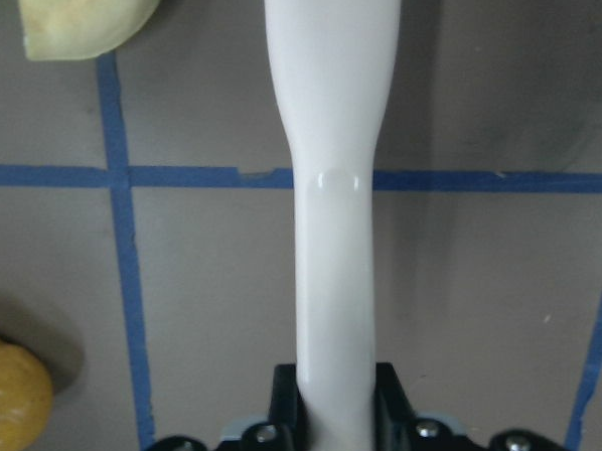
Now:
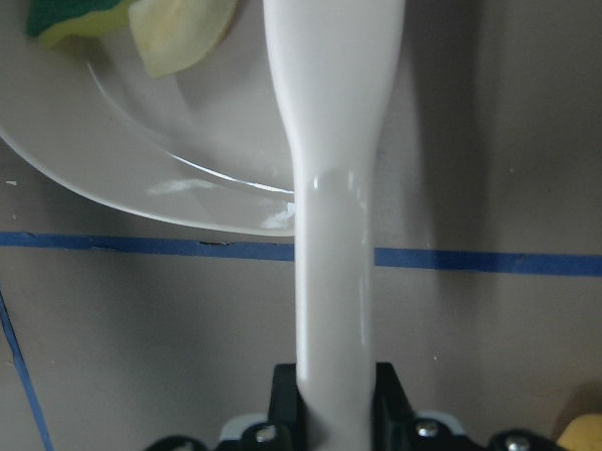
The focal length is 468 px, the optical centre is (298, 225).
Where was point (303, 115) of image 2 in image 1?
moved
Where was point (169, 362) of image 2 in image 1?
out of view
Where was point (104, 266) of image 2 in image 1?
out of view
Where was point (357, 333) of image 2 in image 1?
moved
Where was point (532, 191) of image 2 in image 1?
out of view
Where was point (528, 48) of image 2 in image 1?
out of view
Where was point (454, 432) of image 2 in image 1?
on the gripper
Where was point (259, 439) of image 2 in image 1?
on the gripper
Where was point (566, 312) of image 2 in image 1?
out of view
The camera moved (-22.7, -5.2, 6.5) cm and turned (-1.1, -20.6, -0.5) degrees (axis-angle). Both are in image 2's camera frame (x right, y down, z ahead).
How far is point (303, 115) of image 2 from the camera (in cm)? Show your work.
Same point in image 1: it moved, so can't triangulate
Estimated depth ≈ 13.5 cm
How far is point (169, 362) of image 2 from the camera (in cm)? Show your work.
Same point in image 1: out of view, so can't triangulate
Estimated depth ≈ 29.9 cm
